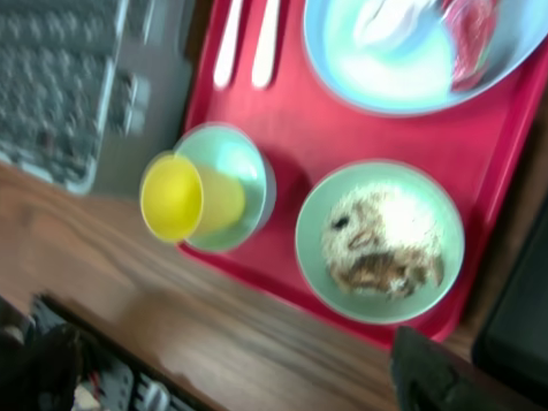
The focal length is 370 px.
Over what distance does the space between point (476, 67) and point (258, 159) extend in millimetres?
180

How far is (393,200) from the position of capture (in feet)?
1.037

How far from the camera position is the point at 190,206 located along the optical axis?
1.148 ft

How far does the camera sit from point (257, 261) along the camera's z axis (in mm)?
380

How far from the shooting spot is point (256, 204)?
0.356m

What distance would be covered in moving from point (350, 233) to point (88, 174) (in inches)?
10.15

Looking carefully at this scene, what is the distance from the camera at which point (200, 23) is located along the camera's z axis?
0.413 meters

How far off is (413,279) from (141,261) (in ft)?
1.035

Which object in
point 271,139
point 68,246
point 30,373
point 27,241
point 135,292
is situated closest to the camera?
point 30,373

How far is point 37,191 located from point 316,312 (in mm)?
486

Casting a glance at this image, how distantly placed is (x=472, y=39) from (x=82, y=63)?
0.455m

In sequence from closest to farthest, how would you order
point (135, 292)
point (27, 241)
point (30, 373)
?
point (30, 373), point (135, 292), point (27, 241)

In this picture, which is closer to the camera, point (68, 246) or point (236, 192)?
point (236, 192)

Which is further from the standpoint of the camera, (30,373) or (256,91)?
(256,91)

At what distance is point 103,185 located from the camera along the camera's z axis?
0.367 metres

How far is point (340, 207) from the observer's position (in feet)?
1.085

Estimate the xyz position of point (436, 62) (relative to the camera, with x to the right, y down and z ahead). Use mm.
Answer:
(128, -113, 309)

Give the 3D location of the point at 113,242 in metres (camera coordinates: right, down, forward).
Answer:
(-0.214, 0.049, 0.478)

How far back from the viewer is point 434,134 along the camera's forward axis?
1.022ft

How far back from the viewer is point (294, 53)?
0.366 meters

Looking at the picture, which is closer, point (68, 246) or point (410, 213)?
point (410, 213)

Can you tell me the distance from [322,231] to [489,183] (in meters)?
0.129

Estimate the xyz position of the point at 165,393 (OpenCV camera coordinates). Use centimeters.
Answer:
(-12.4, 21.3, 41.1)
